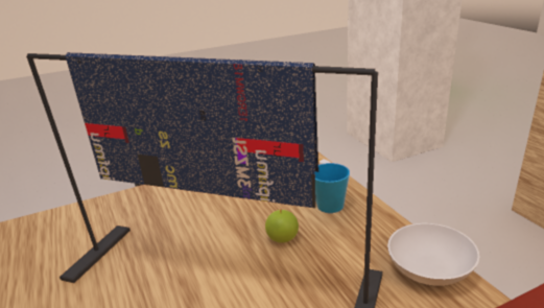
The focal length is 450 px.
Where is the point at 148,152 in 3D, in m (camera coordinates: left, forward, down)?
(0.184, 0.685, -0.001)

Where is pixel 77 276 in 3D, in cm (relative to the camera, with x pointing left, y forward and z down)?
(34.1, 79.7, 21.6)

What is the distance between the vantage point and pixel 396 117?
2.388 m

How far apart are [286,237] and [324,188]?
0.442 feet

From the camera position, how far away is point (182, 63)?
0.598 meters

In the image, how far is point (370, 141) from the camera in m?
0.551

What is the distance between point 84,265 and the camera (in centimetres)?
81.6

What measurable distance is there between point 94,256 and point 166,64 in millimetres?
430

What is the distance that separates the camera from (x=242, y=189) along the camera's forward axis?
65.0 cm

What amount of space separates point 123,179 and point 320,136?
2.246 metres

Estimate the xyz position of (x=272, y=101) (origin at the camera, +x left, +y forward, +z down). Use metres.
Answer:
(-0.001, 0.573, -0.066)

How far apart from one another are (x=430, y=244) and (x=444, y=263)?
4.5 cm

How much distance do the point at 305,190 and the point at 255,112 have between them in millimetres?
127

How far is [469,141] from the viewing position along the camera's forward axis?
105.28 inches

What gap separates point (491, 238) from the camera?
6.010 ft

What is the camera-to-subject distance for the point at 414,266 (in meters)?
0.749

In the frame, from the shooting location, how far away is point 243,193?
653mm

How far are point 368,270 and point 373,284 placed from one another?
0.081 meters
